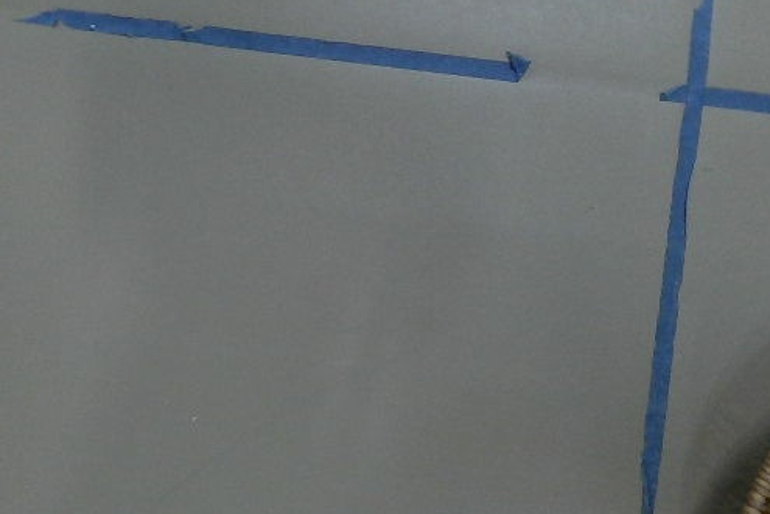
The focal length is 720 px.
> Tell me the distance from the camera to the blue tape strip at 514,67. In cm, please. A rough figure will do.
37
